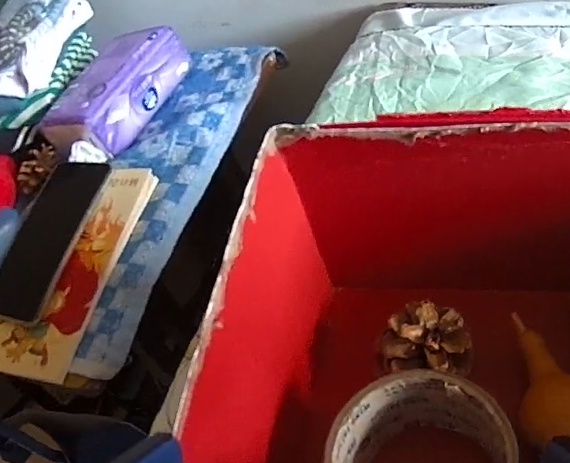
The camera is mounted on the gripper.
1. How far does the yellow gourd at pixel column 554, row 398 lie from the point of view of this shot? Answer in cm. Answer in a sentence.
The camera is 24.0cm from the yellow gourd at pixel column 554, row 398.
2. How far off is the purple pack at pixel column 135, row 90 from whoever took this picture? Answer in cm. Answer in a sentence.
The depth is 57.6cm.
3. depth of the pine cone at pixel column 427, row 335
Answer in cm. Tell me briefly.
27.6cm or so.
4. i need the depth for point column 326, row 205
Answer in cm. Answer in a sentence.
It's 30.7cm away.
5. distance from camera to the tape roll at pixel column 419, row 386? Answer in cm. Tell me briefly.
Somewhere near 24.9cm.
